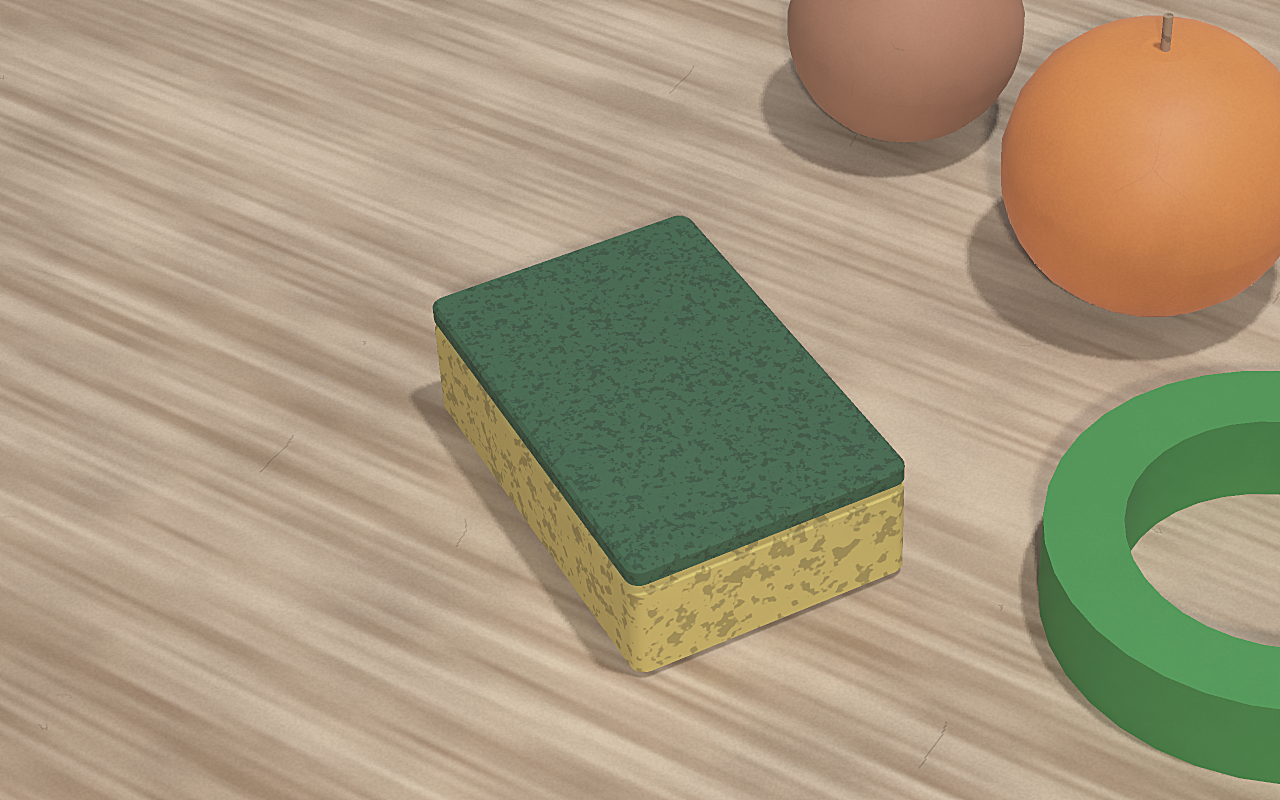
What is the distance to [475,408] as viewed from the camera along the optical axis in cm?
72.4

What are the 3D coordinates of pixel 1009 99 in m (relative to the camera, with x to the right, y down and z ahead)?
(0.108, -0.088, 0.845)

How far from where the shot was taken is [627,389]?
701 mm

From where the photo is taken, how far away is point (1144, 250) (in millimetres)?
726

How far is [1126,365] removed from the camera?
75.4 cm

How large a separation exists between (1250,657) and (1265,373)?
0.319ft

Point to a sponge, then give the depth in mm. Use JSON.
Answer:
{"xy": [669, 440], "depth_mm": 687}

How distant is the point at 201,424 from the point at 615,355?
11.7 centimetres

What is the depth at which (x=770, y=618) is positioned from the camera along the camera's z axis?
686mm

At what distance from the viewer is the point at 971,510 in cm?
71.6

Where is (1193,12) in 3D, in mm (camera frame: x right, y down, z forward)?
(167, -117, 875)

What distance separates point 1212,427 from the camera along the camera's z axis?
2.294 feet

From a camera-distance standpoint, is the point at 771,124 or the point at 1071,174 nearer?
the point at 1071,174

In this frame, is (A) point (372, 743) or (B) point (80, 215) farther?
(B) point (80, 215)

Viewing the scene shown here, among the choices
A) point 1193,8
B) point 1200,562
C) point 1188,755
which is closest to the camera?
point 1188,755

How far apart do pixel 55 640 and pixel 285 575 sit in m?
0.057

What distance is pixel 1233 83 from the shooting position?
2.383 ft

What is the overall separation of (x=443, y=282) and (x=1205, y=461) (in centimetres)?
21.5
